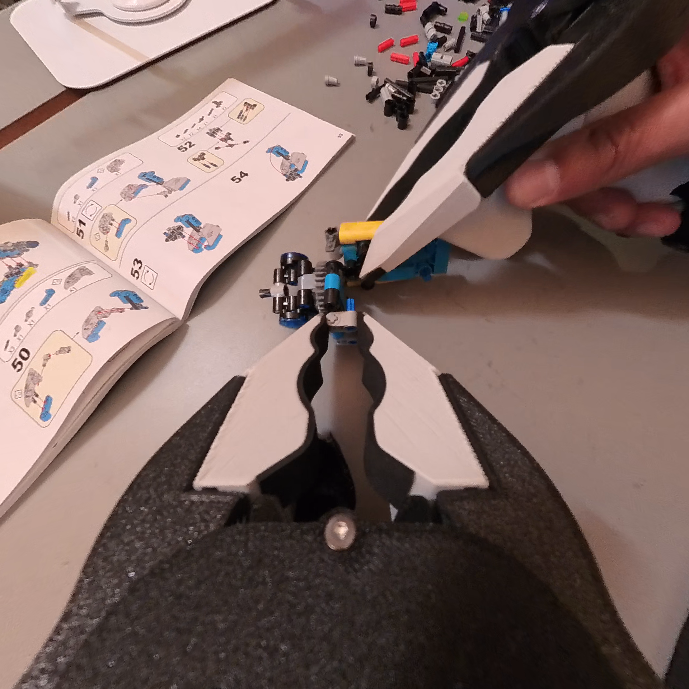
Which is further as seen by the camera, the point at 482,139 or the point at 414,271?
the point at 414,271

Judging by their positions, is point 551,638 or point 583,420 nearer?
point 551,638

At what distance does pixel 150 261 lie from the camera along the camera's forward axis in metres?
0.174

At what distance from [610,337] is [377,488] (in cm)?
17.1

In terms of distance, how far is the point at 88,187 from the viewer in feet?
0.625

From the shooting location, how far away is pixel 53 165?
218mm

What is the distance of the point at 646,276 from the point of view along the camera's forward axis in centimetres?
17.5

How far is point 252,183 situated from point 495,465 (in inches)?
8.58

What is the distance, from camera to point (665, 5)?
0.070 meters

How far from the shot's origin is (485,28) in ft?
0.814

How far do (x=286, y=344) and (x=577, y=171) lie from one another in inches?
4.78

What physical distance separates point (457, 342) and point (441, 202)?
0.266ft

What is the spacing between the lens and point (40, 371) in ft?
0.484

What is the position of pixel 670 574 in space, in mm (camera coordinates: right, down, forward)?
(144, 101, 128)

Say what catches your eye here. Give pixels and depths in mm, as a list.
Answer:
- grey table (522, 391): 155 mm
- white tray (93, 56): 254 mm
- open booklet (193, 209): 188 mm

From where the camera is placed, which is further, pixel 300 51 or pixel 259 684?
pixel 300 51

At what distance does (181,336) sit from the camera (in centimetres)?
17.1

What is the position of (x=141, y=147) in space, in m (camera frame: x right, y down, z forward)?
(-0.148, -0.143, 0.210)
